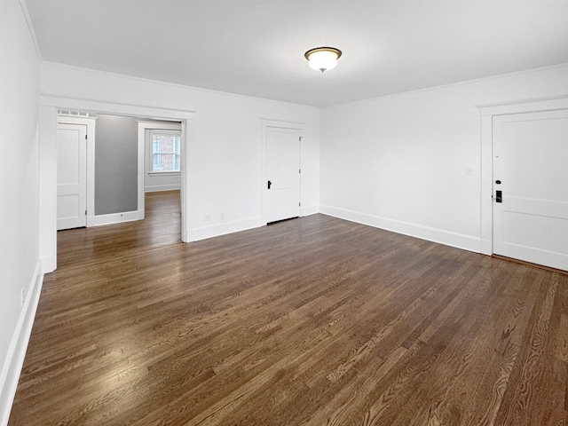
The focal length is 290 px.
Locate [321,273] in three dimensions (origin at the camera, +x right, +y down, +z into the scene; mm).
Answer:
(475, 766, 3598)

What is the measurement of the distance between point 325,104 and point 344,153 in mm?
1186

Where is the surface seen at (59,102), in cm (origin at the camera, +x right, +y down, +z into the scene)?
(-280, -138, 357)

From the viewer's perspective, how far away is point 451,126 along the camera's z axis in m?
4.58

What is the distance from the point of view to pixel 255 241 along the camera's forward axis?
196 inches

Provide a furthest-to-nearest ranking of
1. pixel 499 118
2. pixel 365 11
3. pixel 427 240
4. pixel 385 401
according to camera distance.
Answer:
1. pixel 427 240
2. pixel 499 118
3. pixel 365 11
4. pixel 385 401

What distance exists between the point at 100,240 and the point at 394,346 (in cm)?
497

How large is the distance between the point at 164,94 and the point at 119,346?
12.1 feet

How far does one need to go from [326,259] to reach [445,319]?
176 cm

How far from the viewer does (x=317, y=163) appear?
23.1 feet

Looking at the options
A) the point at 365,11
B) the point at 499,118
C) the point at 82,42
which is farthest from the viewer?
the point at 499,118

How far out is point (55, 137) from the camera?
3.58 meters

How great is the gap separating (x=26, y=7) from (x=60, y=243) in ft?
12.1

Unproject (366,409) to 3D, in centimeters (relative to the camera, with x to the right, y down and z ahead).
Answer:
(47, 113, 165)

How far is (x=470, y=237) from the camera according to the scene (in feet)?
14.8

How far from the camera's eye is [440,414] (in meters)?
1.62

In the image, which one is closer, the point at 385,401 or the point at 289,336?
the point at 385,401

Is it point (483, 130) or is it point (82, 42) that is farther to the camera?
point (483, 130)

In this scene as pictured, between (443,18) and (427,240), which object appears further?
(427,240)

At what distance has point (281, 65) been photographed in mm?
3646

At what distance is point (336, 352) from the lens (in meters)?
2.14

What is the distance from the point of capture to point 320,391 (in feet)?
5.82

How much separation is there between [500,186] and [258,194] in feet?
13.4
